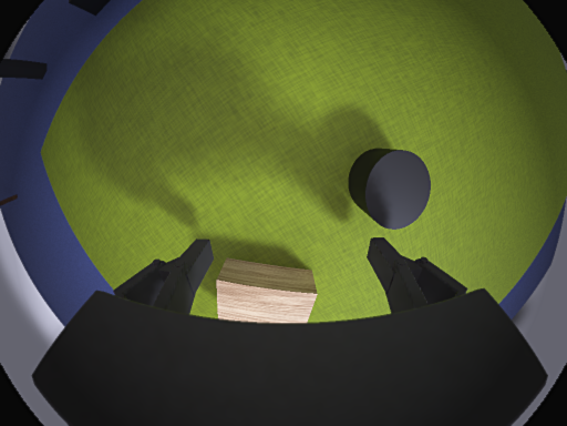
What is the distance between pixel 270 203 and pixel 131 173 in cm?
11.3

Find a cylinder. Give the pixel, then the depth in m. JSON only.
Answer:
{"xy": [390, 186], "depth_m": 0.097}

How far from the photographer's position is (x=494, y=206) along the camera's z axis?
0.432 feet

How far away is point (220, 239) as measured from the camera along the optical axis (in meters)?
0.14

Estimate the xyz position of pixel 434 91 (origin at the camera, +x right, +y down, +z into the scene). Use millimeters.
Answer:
(116, -93, 102)

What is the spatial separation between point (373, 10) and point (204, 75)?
136mm

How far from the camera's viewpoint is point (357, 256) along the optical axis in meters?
0.14

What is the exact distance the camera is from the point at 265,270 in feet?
0.45

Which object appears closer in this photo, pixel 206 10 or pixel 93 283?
pixel 206 10

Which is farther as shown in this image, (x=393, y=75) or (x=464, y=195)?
(x=464, y=195)

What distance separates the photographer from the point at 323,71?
102 millimetres

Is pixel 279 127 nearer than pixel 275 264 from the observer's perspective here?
Yes

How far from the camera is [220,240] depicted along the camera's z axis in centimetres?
13.9

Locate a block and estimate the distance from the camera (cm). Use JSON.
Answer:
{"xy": [265, 293], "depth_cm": 12.1}

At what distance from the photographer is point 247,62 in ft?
0.33

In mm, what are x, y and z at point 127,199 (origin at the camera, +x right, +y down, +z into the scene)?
(-127, -11, 128)

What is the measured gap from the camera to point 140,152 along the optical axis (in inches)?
4.60

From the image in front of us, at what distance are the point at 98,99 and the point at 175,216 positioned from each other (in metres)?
0.14

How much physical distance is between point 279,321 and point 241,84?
0.16m
